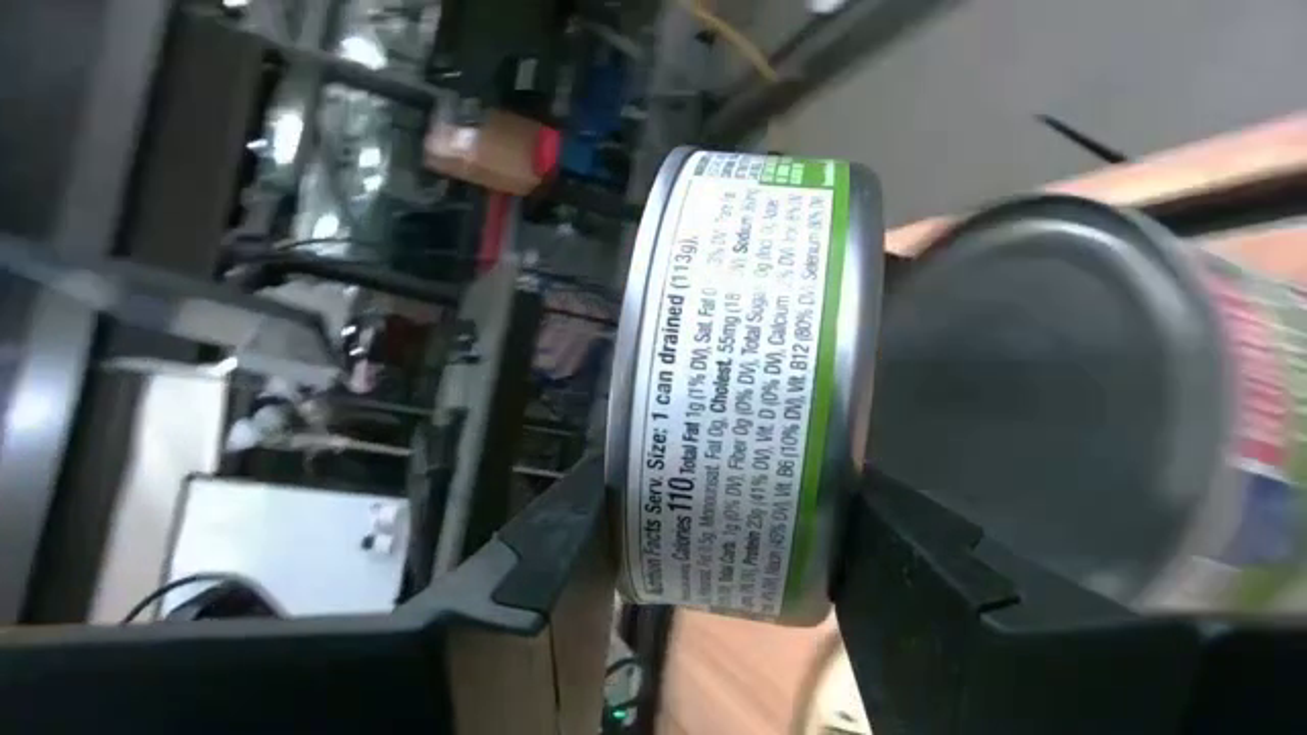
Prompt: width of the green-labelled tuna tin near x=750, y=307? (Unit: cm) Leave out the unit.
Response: 3.4

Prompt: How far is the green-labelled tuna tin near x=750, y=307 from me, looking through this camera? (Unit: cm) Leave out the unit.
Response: 8.7

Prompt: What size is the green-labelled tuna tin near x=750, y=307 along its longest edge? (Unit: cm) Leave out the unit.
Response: 6.7

